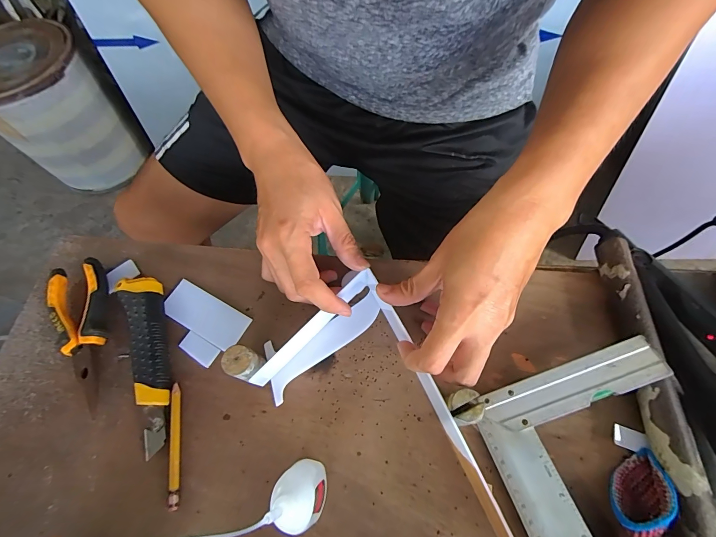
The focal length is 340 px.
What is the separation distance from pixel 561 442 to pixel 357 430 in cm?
16.9

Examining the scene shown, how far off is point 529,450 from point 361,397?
140 millimetres

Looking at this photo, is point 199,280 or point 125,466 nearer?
point 125,466

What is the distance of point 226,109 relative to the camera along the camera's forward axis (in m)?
0.32

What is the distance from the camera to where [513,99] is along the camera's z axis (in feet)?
1.37

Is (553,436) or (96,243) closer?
(553,436)

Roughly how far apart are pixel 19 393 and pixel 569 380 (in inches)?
19.23

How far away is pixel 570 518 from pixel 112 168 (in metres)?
1.63

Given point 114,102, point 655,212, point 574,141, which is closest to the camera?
point 574,141

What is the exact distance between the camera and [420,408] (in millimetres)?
300

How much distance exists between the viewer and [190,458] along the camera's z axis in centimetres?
29.2

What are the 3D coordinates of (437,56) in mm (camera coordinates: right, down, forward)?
(77, -205, 331)

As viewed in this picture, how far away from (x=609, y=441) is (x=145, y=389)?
396 mm

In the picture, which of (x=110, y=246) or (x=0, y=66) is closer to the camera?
(x=110, y=246)

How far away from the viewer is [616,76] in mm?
242

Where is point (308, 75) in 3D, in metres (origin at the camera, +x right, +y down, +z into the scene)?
(-0.062, -0.241, 0.429)

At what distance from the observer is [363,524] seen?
267 mm

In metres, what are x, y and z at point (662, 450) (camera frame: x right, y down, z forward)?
(0.230, 0.137, 0.259)

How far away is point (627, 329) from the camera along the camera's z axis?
30.0 centimetres

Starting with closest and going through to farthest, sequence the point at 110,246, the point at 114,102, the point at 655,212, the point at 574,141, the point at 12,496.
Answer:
the point at 574,141 < the point at 12,496 < the point at 110,246 < the point at 655,212 < the point at 114,102

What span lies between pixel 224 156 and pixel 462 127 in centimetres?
33.0

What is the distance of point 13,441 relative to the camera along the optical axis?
30.2cm

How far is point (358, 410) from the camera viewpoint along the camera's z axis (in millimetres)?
302
